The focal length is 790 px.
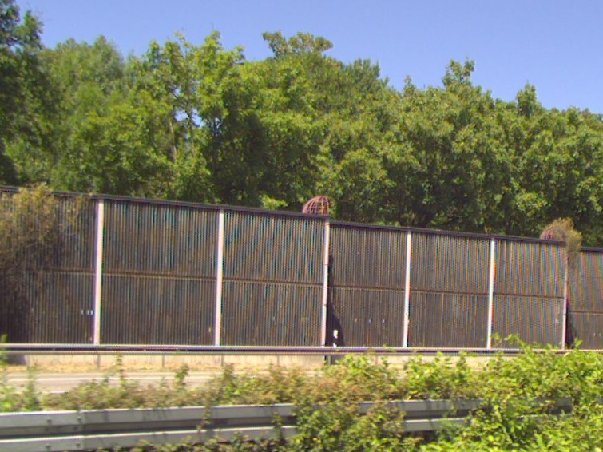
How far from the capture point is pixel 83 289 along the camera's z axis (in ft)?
86.8

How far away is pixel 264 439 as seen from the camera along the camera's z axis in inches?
270

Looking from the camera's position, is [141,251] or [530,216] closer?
[141,251]

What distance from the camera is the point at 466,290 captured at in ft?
108

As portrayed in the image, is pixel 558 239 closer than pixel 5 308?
No

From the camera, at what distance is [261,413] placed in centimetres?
689

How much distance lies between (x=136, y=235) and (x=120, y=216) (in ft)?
2.74

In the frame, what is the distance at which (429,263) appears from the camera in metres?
32.4

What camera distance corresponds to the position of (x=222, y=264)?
1103 inches

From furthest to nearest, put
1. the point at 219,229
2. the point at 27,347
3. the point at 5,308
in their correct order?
the point at 219,229 > the point at 5,308 > the point at 27,347

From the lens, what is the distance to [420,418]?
24.7 ft

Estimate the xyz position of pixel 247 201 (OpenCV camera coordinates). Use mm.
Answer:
(-2106, -887, 31881)

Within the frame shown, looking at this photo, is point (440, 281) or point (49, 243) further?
point (440, 281)

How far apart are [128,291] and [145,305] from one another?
0.69m

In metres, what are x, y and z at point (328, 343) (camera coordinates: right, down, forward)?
(0.97, 4.00, 27.52)

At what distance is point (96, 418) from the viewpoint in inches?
242

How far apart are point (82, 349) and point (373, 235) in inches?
474

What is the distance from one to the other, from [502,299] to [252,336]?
11.8 meters

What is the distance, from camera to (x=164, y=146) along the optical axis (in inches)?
1275

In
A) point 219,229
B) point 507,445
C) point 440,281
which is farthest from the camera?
point 440,281

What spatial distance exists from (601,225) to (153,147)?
2410 centimetres

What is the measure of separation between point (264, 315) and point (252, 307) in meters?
0.50

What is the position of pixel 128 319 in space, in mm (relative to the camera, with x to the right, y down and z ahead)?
(-5755, 3025, 26838)
